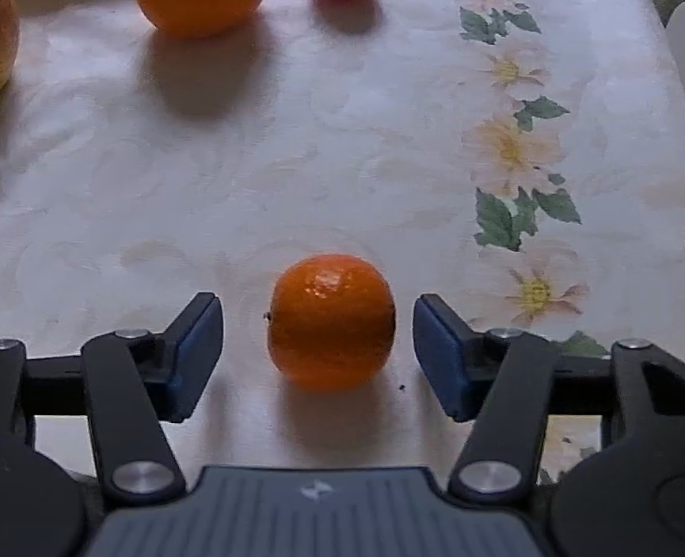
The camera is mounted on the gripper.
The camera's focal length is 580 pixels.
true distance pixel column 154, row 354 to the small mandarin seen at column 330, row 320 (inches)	1.6
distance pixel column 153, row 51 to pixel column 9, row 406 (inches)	7.7
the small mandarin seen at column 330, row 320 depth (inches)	5.1
